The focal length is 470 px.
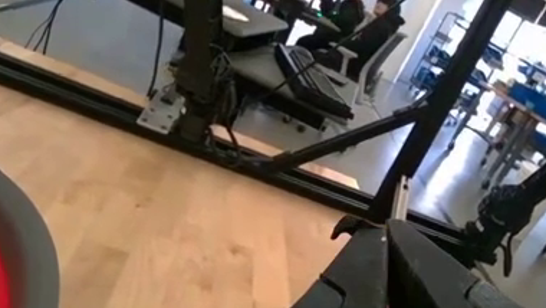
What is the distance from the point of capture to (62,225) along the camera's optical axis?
52.3 centimetres

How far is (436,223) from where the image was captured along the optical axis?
36.25 inches

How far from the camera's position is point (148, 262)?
0.524 meters

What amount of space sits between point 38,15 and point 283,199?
3.660 meters

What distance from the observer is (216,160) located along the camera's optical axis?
799mm

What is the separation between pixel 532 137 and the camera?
14.539 ft

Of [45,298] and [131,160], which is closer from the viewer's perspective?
[45,298]

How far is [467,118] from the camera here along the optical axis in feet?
16.537

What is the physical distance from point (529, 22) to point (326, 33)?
3.042 metres

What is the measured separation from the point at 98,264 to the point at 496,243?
73.5 cm

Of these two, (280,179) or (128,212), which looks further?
(280,179)

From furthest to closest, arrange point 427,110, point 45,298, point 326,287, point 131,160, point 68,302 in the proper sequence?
point 427,110, point 131,160, point 68,302, point 45,298, point 326,287

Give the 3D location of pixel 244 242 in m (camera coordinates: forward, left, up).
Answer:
(0.629, 0.034, -0.117)

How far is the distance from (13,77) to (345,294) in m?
0.796

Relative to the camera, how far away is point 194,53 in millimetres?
695

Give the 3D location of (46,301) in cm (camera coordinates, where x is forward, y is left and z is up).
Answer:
(14.9, 6.7, -4.4)

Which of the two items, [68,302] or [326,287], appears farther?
[68,302]

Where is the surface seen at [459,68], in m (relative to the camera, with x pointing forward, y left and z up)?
(0.735, -0.308, 0.142)

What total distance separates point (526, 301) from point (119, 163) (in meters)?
3.025

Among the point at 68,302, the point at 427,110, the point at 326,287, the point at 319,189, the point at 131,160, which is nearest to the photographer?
the point at 326,287

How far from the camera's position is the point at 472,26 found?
2.348 feet

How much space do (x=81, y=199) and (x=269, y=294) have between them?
246mm

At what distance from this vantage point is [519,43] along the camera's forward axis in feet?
16.674
